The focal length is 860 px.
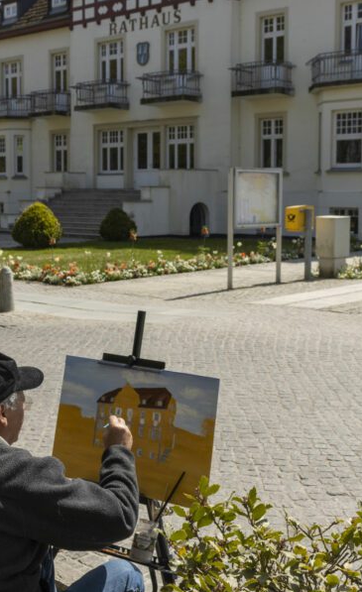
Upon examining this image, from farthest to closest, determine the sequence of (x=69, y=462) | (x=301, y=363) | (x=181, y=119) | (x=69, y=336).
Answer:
1. (x=181, y=119)
2. (x=69, y=336)
3. (x=301, y=363)
4. (x=69, y=462)

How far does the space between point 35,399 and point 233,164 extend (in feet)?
78.7

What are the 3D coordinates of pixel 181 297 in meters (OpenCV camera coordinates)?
(0.00, 0.03, 15.90)

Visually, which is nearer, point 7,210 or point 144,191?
point 144,191

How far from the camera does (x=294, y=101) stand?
1162 inches

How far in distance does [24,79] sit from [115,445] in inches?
1531

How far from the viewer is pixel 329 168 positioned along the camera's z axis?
27797 mm

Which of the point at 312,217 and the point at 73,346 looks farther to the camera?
the point at 312,217

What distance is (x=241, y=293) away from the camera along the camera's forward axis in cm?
1648

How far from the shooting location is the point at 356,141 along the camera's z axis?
27232 mm

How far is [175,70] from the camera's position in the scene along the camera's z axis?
32.5 meters

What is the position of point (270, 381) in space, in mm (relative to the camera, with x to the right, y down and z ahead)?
(928, 885, 8983)

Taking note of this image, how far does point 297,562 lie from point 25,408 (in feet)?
3.52

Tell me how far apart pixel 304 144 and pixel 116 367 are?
26.5 meters

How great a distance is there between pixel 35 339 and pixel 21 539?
9.15 metres

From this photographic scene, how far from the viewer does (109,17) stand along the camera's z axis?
35004 mm

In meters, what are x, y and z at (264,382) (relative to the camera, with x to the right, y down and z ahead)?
(0.86, 0.89, 8.94)

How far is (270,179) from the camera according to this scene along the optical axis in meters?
18.1

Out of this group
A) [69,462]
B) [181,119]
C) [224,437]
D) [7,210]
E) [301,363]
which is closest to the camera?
[69,462]

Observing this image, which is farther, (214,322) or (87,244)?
(87,244)

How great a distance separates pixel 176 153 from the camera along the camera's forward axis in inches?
1313

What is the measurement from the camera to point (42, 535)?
2.61 metres

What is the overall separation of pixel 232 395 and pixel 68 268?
38.3 ft
